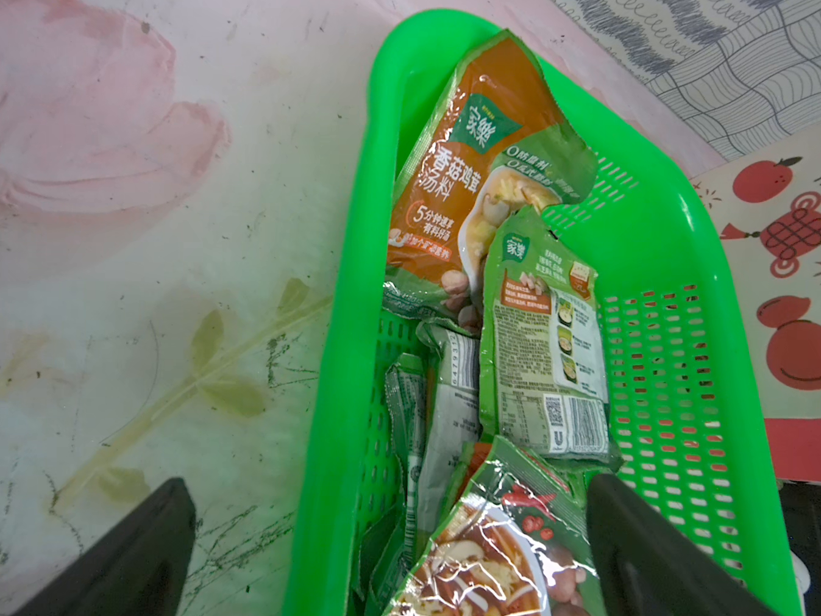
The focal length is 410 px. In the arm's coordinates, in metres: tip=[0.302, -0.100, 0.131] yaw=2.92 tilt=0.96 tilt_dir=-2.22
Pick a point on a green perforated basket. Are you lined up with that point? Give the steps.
Green perforated basket: at (688, 419)
Where the gripper would land, going straight down: (358, 491)
Error right in the image: about 0.235 m
Error up in the image: about 0.021 m
Image right, in the arm's axes = (cos(yaw), sin(yaw)) = (cos(2.92), sin(2.92)) = (-0.976, 0.220)
Image up, in the arm's axes = (-sin(yaw), cos(yaw)) = (-0.220, -0.976)
Move = error right * image right + error up * image up = 0.235 * (-0.976, 0.220) + 0.021 * (-0.220, -0.976) = (-0.234, 0.031) m
Target = tip + move = (0.302, -0.100) + (-0.234, 0.031) = (0.068, -0.069) m
Distance to move = sqrt((-0.234)^2 + 0.031^2) = 0.236 m
Lined up (within 0.02 m)? 0.236 >= 0.02, so no
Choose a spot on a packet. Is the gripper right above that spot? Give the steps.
Packet: at (501, 155)
Where the gripper would land, going straight down: (358, 491)
Error right in the image: about 0.105 m
Error up in the image: about 0.157 m
Image right, in the arm's axes = (cos(yaw), sin(yaw)) = (cos(2.92), sin(2.92)) = (-0.976, 0.220)
Image up, in the arm's axes = (-sin(yaw), cos(yaw)) = (-0.220, -0.976)
Move = error right * image right + error up * image up = 0.105 * (-0.976, 0.220) + 0.157 * (-0.220, -0.976) = (-0.137, -0.130) m
Target = tip + move = (0.302, -0.100) + (-0.137, -0.130) = (0.165, -0.230) m
Distance to move = sqrt((-0.137)^2 + (-0.130)^2) = 0.189 m
Lined up (within 0.02 m)? 0.189 >= 0.02, so no
